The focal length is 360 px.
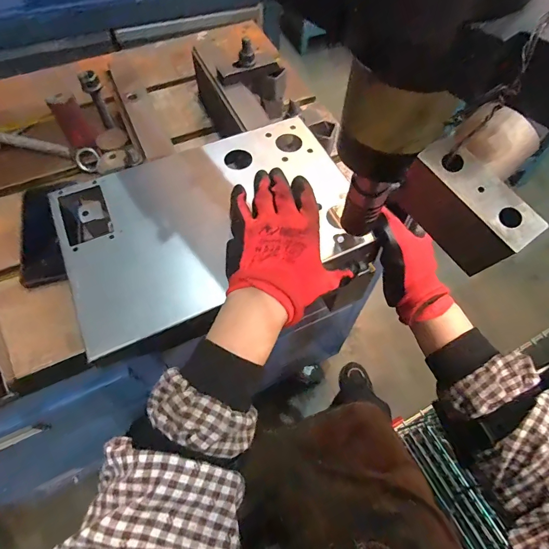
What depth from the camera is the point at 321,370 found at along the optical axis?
3.891ft

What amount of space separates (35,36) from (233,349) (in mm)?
1175

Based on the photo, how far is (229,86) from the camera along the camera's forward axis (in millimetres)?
556

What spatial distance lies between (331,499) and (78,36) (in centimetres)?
128.4

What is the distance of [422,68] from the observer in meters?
0.183

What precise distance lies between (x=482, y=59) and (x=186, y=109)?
579 millimetres

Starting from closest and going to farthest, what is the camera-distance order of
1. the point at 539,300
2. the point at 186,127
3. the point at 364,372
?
the point at 186,127, the point at 364,372, the point at 539,300

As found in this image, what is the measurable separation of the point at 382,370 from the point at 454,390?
90.8 centimetres

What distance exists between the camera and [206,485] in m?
0.242

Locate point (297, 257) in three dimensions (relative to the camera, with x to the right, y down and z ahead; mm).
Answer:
(19, -15, 314)

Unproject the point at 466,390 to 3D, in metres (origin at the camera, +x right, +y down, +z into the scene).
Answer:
(0.169, 0.102, 0.321)

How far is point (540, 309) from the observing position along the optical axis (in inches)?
55.34

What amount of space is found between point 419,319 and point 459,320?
36 mm

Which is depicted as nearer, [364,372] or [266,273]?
[266,273]

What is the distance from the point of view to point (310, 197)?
0.370 m

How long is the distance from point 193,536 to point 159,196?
0.302 meters

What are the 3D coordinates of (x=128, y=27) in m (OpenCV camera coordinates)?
(-0.417, -0.707, 1.043)

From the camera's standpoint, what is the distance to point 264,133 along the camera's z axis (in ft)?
1.456

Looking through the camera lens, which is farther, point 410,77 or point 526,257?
point 526,257

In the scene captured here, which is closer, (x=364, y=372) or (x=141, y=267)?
(x=141, y=267)

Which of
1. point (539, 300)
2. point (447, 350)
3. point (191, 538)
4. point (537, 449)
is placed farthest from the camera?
point (539, 300)

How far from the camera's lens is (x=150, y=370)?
0.594 meters

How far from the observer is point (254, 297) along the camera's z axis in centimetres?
29.4
